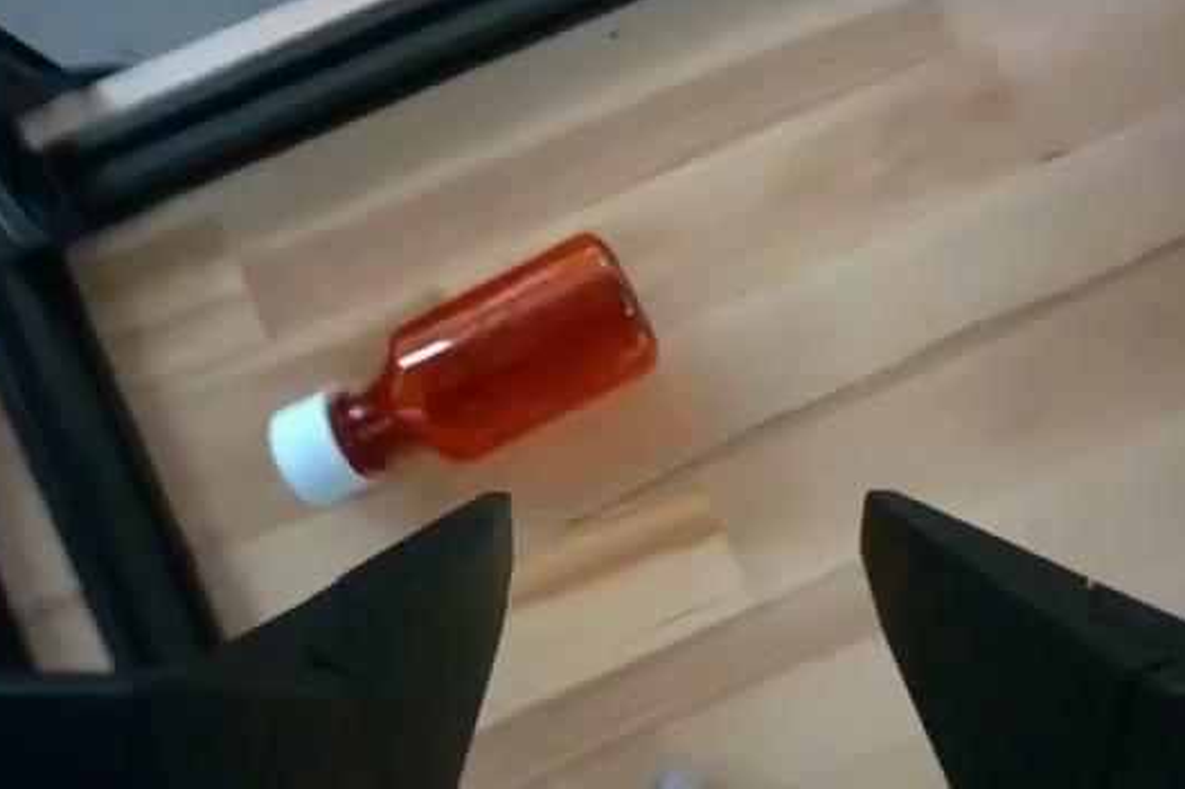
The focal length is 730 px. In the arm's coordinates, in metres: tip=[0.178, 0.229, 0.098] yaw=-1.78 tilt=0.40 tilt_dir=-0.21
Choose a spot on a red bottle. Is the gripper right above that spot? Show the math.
Red bottle: at (480, 377)
Spot straight below the gripper: (660, 470)
Error right in the picture ≈ -0.050 m
Error up in the picture ≈ 0.027 m
Picture right, in the arm's axes = (cos(yaw), sin(yaw)) = (cos(-1.78), sin(-1.78)) = (-0.208, -0.978)
Picture up, in the arm's axes = (-sin(yaw), cos(yaw)) = (0.978, -0.208)
Move = error right * picture right + error up * picture up = -0.050 * (-0.208, -0.978) + 0.027 * (0.978, -0.208) = (0.037, 0.043) m
Goal = tip + move = (0.178, 0.229) + (0.037, 0.043) = (0.215, 0.272) m
Length of the move = sqrt(0.037^2 + 0.043^2) = 0.057 m
Lined up (within 0.02 m)? 0.057 >= 0.02, so no
